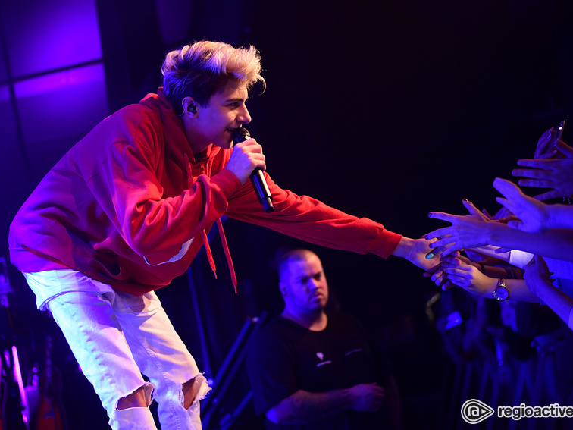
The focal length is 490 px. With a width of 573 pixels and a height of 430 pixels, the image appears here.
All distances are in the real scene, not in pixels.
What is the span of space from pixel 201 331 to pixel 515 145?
2563 millimetres

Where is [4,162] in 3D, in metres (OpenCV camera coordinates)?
(-1.92, -0.36, 3.29)

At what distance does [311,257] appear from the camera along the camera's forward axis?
10.9 feet

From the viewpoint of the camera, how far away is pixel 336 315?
324cm

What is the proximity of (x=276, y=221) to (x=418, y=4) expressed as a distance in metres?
2.16

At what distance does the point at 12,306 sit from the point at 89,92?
1.56 metres

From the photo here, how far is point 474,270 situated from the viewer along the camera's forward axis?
2.17 metres

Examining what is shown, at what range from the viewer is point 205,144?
6.03ft

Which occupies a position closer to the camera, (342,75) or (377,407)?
(377,407)

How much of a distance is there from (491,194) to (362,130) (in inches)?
40.6

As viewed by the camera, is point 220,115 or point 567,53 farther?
point 567,53

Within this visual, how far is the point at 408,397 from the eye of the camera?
12.1 feet

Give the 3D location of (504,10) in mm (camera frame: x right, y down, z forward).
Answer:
(1448, -1355, 3261)

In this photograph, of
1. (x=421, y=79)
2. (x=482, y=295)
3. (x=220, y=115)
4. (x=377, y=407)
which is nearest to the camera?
(x=220, y=115)

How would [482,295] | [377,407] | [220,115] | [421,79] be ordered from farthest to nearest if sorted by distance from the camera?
1. [421,79]
2. [377,407]
3. [482,295]
4. [220,115]

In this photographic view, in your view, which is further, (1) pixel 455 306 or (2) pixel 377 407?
(1) pixel 455 306

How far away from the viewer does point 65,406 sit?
124 inches

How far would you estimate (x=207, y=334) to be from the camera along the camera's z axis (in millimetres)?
3560

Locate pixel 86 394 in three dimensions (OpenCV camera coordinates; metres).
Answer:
(-1.38, 1.23, 3.33)

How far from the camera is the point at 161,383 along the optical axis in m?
1.79

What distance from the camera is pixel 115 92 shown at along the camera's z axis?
3.50 meters

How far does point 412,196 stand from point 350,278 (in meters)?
0.82

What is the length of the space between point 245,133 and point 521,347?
2510 mm
